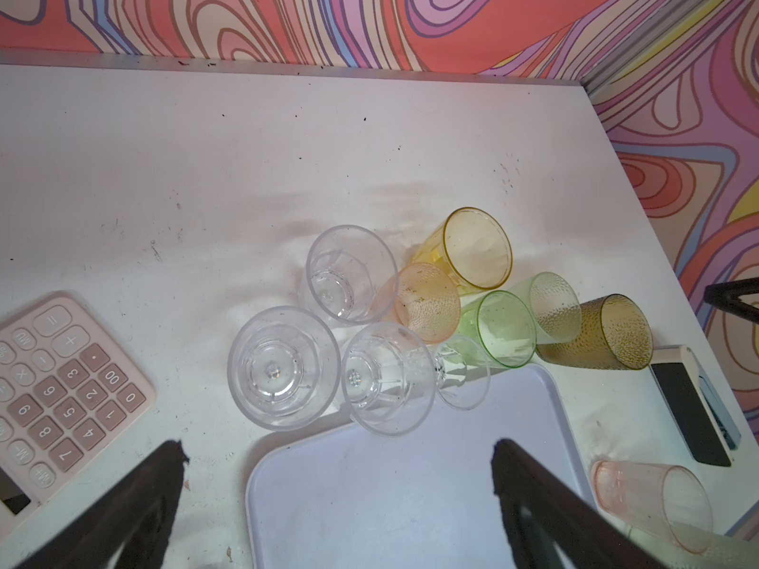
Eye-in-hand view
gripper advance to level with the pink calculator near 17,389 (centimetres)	12
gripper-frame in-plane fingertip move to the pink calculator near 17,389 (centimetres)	24 left and 9 down
